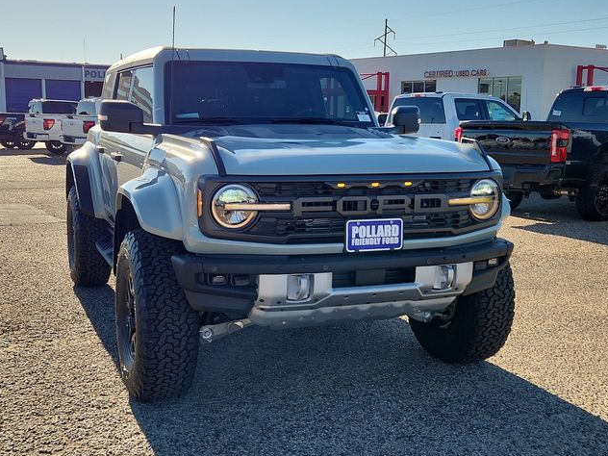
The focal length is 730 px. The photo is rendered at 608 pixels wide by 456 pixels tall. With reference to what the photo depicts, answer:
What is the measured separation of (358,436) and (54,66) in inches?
1958

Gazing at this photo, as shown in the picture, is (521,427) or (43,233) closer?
(521,427)

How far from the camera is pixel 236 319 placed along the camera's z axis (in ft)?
12.8

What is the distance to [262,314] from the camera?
351 centimetres

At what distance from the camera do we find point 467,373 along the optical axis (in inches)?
174

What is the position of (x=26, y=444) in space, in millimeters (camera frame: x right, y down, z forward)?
(-1288, 1006, 3376)

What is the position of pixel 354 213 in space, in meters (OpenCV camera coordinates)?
(0.25, -0.07, 3.53)

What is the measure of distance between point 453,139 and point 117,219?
398 inches

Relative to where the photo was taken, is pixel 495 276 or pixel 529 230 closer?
pixel 495 276

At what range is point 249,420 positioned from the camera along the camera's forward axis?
3.67 meters

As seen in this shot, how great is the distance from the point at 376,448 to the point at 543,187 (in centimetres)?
777

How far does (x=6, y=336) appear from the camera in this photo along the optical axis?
496 centimetres

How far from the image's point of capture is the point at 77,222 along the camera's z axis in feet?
19.8

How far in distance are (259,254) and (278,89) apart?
1901 millimetres

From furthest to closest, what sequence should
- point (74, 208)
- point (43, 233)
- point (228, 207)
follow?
point (43, 233)
point (74, 208)
point (228, 207)

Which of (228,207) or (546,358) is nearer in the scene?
(228,207)

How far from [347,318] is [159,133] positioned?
1712 mm

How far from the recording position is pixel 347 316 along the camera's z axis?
3.65 metres

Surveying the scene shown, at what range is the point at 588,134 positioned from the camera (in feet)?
34.2

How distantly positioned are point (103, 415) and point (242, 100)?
2.21 meters

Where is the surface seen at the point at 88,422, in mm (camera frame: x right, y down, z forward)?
(-1073, 968, 3616)

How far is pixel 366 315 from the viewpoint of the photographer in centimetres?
368

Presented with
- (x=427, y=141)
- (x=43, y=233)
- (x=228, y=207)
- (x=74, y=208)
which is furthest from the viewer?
(x=43, y=233)
